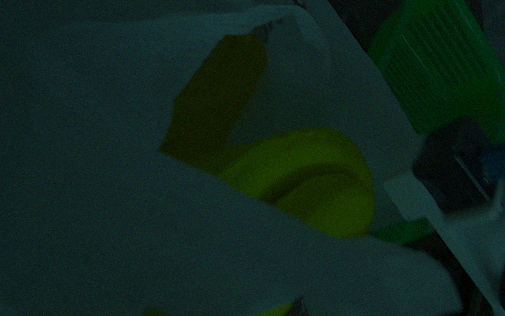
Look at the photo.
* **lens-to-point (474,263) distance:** 6.5 inches
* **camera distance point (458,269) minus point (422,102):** -15.2 inches
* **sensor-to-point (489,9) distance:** 29.9 inches
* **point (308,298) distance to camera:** 3.8 inches
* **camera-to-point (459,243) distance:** 6.5 inches
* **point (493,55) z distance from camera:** 20.4 inches
